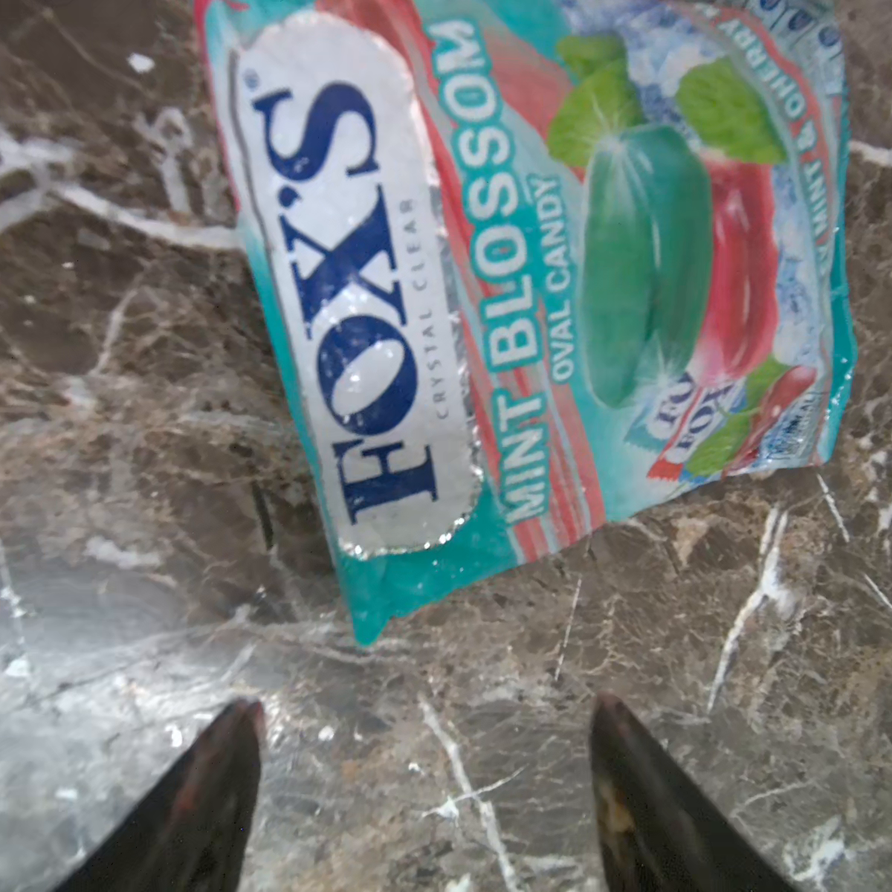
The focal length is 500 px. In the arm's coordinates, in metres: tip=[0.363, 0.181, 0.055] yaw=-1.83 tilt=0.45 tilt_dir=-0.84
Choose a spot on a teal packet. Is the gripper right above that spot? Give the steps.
Teal packet: at (540, 190)
Where the gripper would land: (378, 623)
Offset right in the image ≈ 0.022 m
Offset up in the image ≈ 0.093 m
Image right, in the arm's axes = (cos(yaw), sin(yaw)) = (cos(-1.83), sin(-1.83)) = (-0.256, -0.967)
Image up, in the arm's axes = (-sin(yaw), cos(yaw)) = (0.967, -0.256)
Move = offset right × image right + offset up × image up = 0.022 × (-0.256, -0.967) + 0.093 × (0.967, -0.256) = (0.084, -0.045) m
New position = tip + move = (0.363, 0.181) + (0.084, -0.045) = (0.447, 0.136) m
Distance to move = √(0.084² + (-0.045)²) = 0.095 m
Lined up (within 0.02 m)? 0.095 ≥ 0.02, so no
